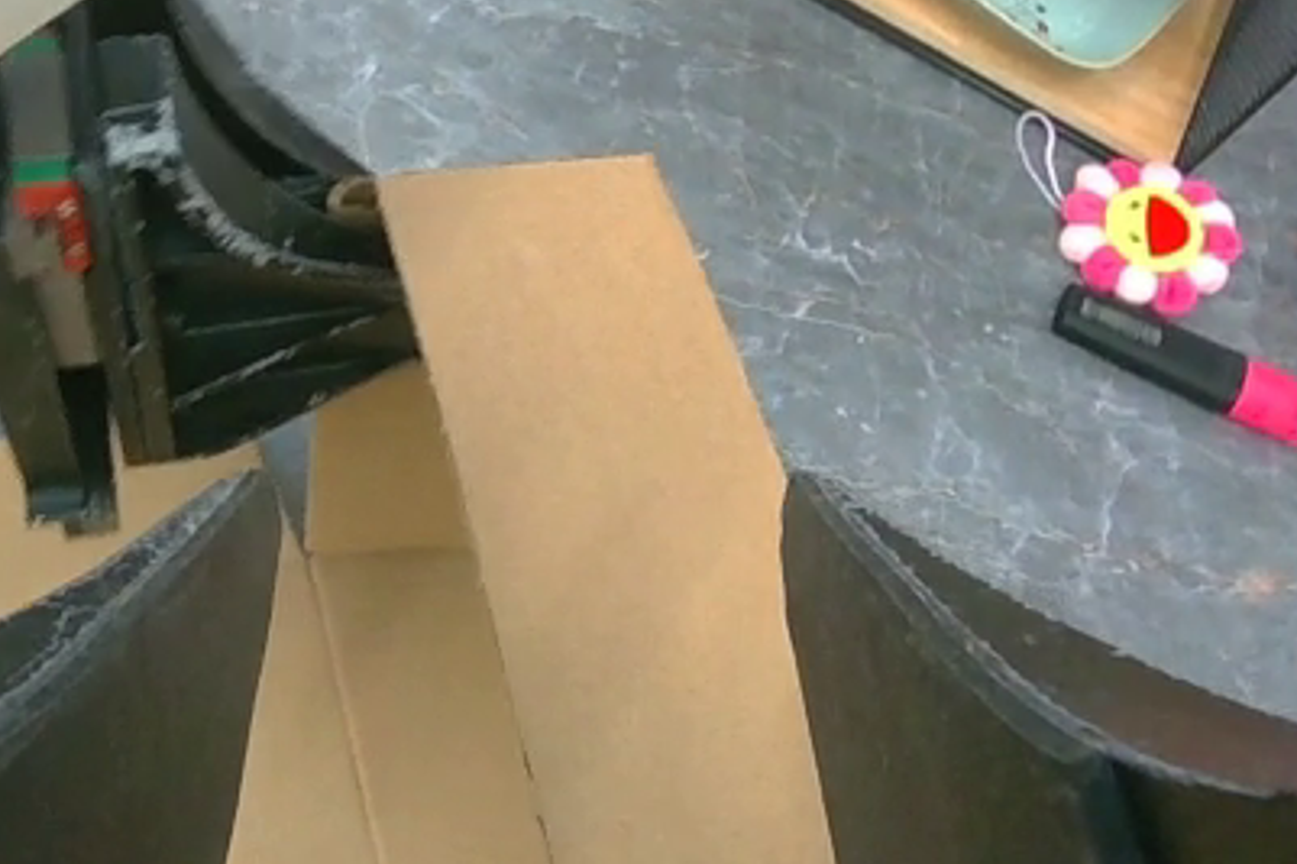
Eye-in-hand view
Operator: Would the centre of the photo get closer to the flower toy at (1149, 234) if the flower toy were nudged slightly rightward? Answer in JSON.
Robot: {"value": "no"}
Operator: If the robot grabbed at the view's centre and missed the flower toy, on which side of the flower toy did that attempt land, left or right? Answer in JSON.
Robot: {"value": "left"}
